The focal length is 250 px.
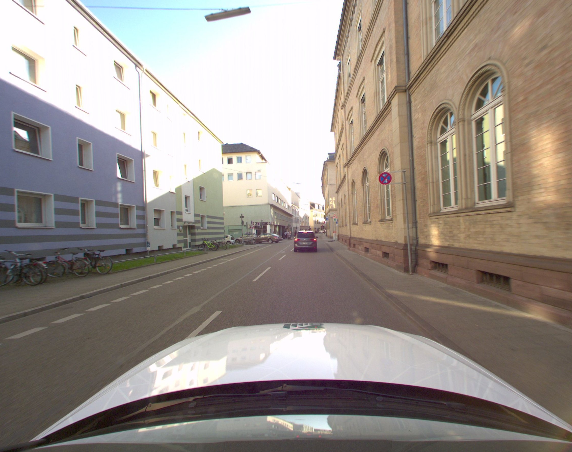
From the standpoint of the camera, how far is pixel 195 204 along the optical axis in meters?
22.8

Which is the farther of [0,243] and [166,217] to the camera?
[166,217]

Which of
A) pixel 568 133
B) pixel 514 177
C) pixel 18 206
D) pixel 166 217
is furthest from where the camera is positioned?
pixel 166 217

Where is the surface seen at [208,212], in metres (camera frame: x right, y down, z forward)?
(-7.80, -1.34, 25.53)

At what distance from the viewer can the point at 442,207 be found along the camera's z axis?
6660mm

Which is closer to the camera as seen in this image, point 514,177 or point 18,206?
point 514,177

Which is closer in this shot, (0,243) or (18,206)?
(0,243)

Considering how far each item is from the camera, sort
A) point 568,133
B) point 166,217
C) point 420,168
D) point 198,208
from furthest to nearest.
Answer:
point 198,208, point 166,217, point 420,168, point 568,133

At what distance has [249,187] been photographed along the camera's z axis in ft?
143

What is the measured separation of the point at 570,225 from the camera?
317 centimetres

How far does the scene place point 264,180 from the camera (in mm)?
43198

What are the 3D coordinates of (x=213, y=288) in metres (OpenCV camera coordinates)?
(-1.96, 1.70, 6.88)

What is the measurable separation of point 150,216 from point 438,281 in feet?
54.9

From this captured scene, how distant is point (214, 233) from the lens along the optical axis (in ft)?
87.5

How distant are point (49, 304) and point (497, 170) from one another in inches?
410

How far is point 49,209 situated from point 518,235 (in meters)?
15.3

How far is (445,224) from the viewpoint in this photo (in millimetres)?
6102

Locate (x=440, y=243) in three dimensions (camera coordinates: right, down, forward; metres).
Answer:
(4.15, 0.47, 6.41)

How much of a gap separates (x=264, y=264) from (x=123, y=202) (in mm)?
9218

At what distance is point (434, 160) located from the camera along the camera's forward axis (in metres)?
6.76

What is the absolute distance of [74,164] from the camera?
11763 millimetres

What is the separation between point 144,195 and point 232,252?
7555mm

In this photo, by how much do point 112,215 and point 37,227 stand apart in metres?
3.72
